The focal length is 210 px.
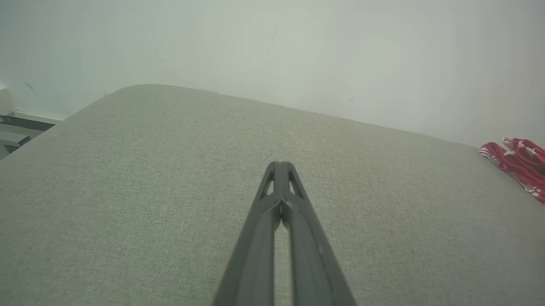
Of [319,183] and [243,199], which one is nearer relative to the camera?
[243,199]

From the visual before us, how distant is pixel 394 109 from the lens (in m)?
0.669

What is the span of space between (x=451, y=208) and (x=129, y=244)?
16.07 inches

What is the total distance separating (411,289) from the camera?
20.2 cm

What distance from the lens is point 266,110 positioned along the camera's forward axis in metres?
0.427

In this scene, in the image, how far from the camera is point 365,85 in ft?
2.059

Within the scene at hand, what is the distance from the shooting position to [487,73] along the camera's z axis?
1.947 ft

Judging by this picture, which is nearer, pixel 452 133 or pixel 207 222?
pixel 207 222

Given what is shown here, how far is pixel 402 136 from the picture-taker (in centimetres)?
46.5

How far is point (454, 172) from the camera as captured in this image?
1.222ft

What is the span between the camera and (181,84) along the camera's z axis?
25.10 inches

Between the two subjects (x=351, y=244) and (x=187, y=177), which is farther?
(x=187, y=177)

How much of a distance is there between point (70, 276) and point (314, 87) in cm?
64.7

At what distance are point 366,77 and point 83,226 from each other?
2.303 ft

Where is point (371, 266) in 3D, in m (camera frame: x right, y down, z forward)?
(0.102, 0.110, 0.210)

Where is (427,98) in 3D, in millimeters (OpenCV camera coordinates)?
(493, -202, 645)

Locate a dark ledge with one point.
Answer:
(20, 123)

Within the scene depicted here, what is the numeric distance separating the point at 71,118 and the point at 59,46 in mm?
489
